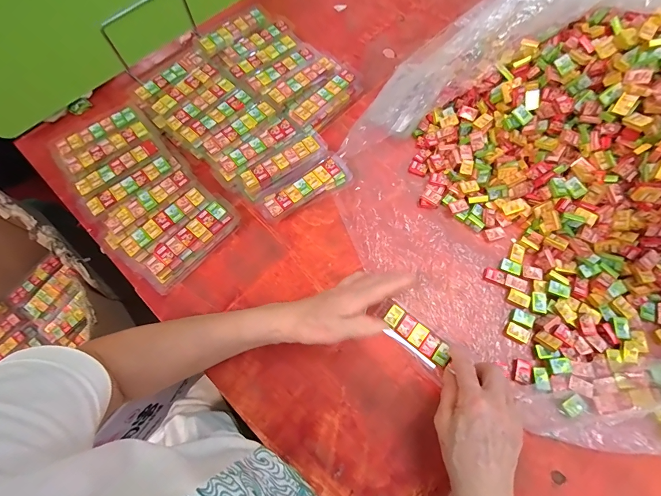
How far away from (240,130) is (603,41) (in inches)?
20.09

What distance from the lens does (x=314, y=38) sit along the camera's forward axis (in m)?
0.612

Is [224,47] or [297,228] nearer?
[297,228]

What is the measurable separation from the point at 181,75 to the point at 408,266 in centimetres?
47.8

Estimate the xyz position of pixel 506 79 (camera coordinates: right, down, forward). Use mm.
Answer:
(257, -245, 488)

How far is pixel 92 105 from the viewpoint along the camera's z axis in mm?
572

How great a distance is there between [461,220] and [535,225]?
0.309ft

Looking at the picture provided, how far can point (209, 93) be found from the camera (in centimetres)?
53.4

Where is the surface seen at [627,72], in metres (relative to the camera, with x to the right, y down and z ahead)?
(0.363, -0.214, 0.408)

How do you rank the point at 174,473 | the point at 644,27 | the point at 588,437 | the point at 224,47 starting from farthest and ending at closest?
1. the point at 224,47
2. the point at 644,27
3. the point at 588,437
4. the point at 174,473

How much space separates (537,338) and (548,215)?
16.0 centimetres

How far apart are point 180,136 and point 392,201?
34.6 centimetres

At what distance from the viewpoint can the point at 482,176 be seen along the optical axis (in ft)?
1.563

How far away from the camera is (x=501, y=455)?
31.0 cm

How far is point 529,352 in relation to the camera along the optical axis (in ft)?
1.330

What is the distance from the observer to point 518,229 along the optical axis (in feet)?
1.541

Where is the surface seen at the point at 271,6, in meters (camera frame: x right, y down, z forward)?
(-0.114, -0.463, 0.642)

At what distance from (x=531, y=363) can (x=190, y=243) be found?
447mm

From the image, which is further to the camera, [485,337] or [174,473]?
[485,337]

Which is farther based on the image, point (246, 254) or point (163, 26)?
point (163, 26)

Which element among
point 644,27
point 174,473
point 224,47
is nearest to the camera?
point 174,473

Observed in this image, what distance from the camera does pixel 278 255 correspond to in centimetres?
46.0

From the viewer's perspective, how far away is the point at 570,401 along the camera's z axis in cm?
38.1
